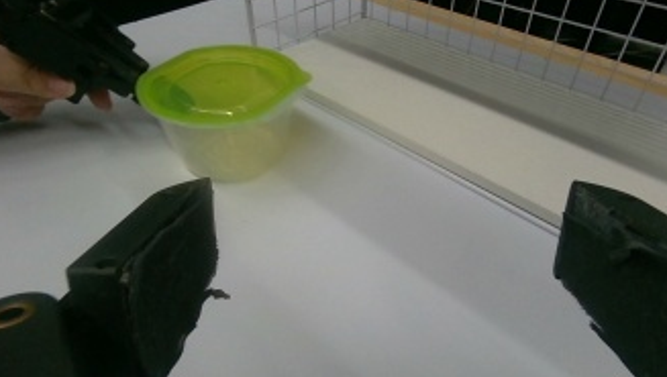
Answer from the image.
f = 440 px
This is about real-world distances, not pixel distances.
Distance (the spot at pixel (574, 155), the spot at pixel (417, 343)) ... 7 in.
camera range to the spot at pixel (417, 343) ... 9 in.
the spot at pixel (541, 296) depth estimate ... 9 in.
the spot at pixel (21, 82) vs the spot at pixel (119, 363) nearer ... The spot at pixel (119, 363).
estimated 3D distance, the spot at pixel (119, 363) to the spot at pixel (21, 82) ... 12 in.
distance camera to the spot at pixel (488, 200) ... 12 in.
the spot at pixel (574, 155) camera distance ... 12 in.
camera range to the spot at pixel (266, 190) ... 12 in.
